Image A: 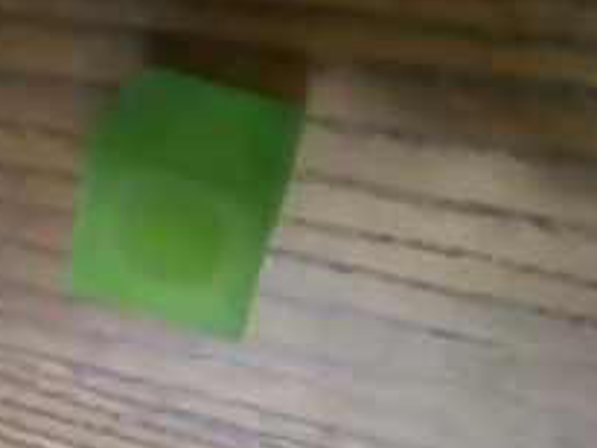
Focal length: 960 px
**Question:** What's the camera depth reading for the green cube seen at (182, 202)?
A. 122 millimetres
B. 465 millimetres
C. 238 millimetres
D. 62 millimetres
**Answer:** A.

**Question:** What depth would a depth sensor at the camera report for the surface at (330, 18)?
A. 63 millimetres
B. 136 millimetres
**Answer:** B.

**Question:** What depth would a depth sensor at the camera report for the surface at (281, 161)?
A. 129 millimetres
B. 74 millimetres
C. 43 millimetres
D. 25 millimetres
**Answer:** A.

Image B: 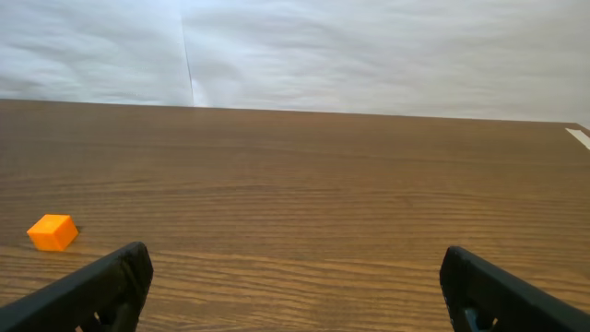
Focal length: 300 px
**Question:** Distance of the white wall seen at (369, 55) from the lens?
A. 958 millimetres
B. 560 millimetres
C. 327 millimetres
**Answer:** B.

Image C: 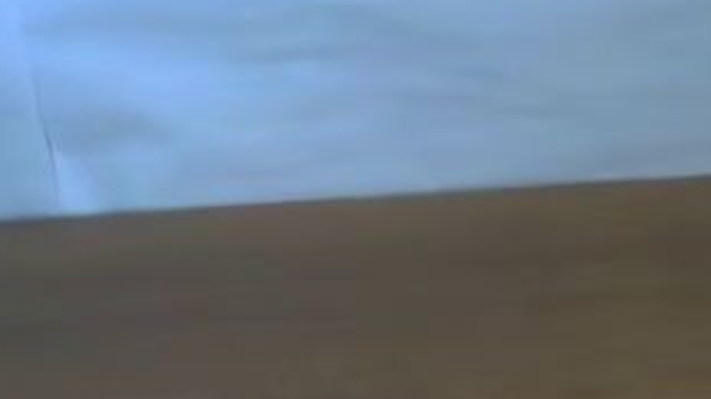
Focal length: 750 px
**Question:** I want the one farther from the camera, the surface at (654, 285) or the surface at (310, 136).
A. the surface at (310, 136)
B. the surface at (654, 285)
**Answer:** A.

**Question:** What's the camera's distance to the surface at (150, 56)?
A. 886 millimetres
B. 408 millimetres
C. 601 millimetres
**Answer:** C.

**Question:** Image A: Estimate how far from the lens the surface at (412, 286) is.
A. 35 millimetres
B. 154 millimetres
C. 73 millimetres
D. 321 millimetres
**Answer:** B.

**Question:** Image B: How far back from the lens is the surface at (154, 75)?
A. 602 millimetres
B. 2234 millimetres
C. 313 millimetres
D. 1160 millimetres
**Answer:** A.

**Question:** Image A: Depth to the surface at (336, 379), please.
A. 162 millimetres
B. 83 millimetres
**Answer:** A.

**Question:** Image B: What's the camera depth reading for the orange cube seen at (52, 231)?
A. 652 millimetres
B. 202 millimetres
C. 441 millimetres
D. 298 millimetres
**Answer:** D.

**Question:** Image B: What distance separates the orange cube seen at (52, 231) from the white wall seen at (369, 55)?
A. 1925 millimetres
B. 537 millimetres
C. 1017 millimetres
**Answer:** B.

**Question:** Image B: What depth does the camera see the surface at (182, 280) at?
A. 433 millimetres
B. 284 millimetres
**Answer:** B.

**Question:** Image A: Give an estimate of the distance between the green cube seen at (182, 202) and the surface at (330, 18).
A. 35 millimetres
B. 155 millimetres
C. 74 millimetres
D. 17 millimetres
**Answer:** A.

